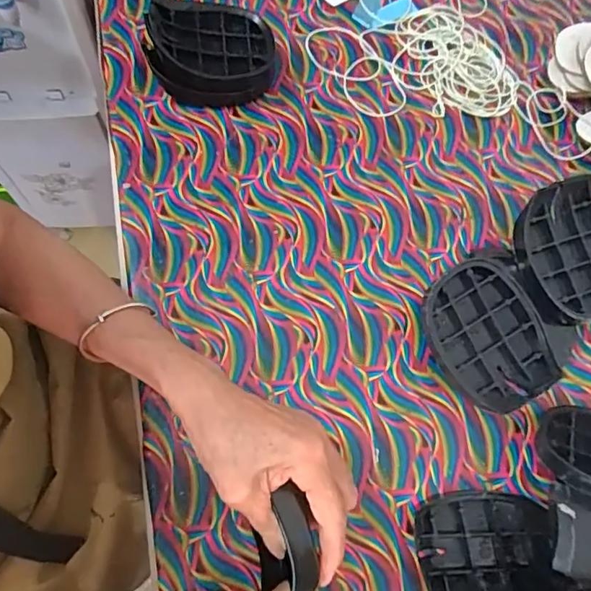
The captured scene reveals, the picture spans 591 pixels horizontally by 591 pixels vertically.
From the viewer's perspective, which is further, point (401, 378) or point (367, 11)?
point (367, 11)

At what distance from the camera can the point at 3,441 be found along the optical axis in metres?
0.387

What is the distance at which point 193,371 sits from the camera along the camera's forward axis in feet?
1.078

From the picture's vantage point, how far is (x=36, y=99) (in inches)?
33.14

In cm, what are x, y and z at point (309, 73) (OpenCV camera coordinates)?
(1.2, -23.1, 54.4)

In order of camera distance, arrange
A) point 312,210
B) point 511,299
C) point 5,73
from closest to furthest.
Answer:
point 511,299, point 312,210, point 5,73

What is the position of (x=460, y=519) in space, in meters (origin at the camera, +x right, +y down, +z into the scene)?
(0.125, 0.173, 0.396)

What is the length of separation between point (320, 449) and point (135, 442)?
0.267m

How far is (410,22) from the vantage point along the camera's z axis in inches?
23.07

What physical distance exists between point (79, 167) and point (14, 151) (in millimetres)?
114

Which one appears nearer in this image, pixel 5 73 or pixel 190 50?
pixel 190 50

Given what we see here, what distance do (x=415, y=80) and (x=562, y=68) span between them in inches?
6.05

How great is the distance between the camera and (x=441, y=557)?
39.1 cm

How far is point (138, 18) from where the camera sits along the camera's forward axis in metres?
0.551

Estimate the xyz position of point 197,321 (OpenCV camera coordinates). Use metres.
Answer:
(-0.087, 0.023, 0.440)

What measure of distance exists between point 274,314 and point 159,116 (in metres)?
0.239

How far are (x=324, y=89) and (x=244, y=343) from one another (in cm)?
28.4

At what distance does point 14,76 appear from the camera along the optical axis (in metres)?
0.798

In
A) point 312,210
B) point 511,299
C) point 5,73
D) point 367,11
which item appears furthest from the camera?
point 5,73

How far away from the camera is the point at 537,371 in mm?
425

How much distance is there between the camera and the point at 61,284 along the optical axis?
1.201 ft

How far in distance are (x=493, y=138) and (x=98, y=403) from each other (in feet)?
1.568

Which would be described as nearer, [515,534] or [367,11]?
[515,534]
